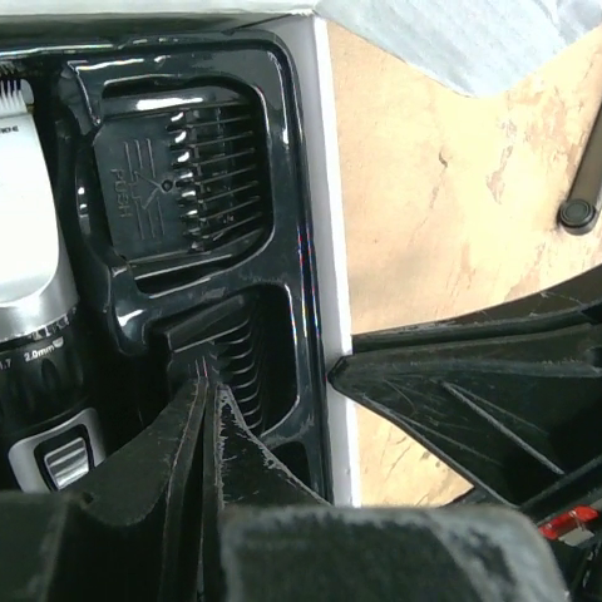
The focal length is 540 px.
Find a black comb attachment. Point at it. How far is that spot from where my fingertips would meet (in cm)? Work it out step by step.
Where the fingertips would meet: at (206, 394), depth ≈ 14.8 cm
Black comb attachment: at (181, 143), depth ≈ 13.8 cm
Ahead = object depth - fingertip depth = 13.8 - 14.8 = -1.0 cm
Right of the fingertips ≈ -0.6 cm
Down from the fingertips ≈ -6.6 cm
Straight-line distance = √(ahead² + right² + down²) = √((-1.0)² + (-0.6)² + (-6.6)²) = 6.7 cm
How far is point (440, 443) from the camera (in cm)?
19.1
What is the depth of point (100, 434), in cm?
14.3
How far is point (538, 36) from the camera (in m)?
0.124
